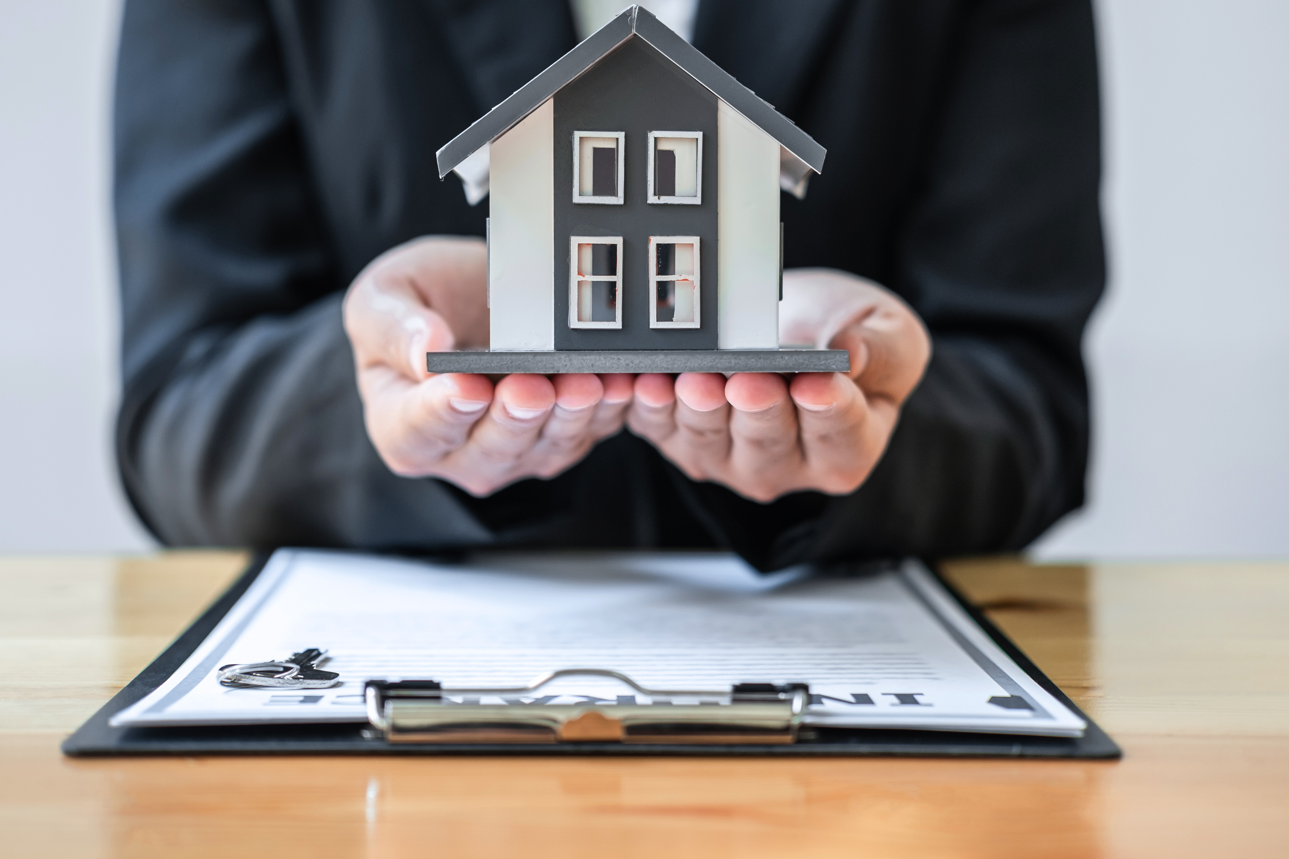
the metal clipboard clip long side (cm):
8.9
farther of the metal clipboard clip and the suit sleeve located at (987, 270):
suit sleeve
